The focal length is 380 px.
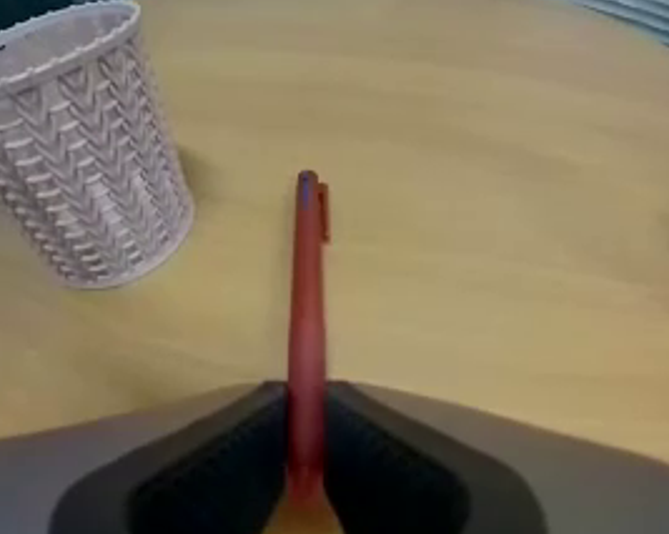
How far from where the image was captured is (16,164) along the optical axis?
3.77 inches

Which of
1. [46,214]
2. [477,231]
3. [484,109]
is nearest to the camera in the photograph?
[46,214]

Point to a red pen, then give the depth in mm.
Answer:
(311,299), 142 mm

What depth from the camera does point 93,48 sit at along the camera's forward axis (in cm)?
8.8

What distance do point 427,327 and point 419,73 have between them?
230mm

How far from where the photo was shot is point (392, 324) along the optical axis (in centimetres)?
15.0

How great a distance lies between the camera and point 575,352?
0.464 feet

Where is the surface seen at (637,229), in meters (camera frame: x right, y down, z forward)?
(0.167, -0.014, 0.180)

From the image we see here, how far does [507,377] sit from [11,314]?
212mm

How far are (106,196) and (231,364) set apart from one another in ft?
0.26

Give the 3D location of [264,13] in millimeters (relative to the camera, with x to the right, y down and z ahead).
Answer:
(-85, -315, 399)

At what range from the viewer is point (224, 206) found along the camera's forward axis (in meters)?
0.19

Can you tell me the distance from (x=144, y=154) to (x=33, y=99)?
4.7 cm

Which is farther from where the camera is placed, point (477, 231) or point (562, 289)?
point (477, 231)

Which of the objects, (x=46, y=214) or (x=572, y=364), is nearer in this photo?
(x=46, y=214)

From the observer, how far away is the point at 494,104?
0.837 ft

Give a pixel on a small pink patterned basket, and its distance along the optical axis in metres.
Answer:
(68, 149), 0.101 metres

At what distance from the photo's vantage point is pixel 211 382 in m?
0.13

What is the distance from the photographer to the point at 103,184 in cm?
11.9
